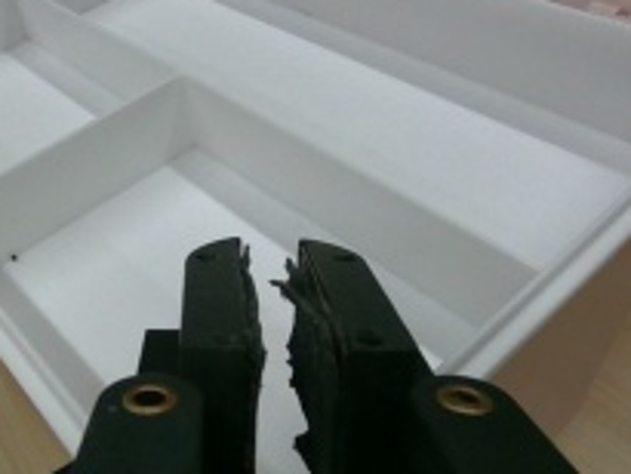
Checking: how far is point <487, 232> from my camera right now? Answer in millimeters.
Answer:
164mm
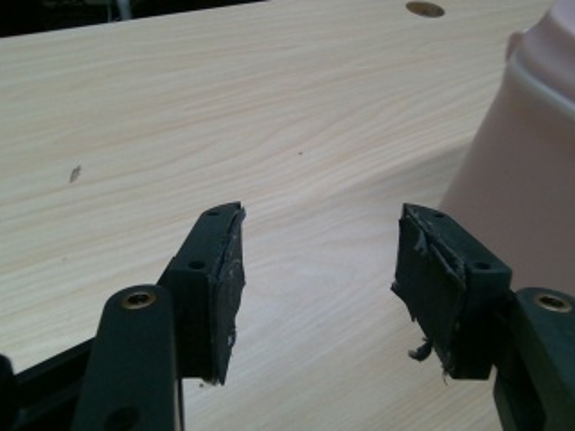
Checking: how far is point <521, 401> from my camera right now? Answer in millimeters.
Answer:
65mm
